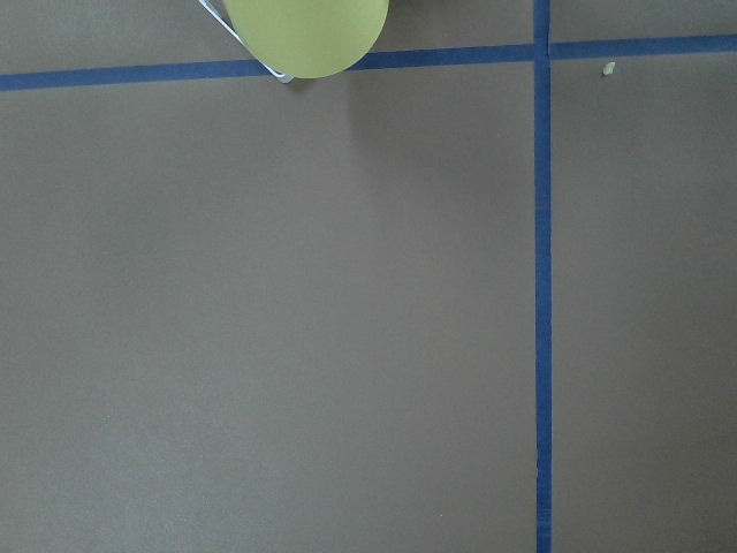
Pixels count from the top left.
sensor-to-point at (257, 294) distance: 0.35m
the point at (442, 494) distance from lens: 0.36m
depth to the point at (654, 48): 0.32m
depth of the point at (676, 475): 0.35m
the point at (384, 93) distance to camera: 0.33m
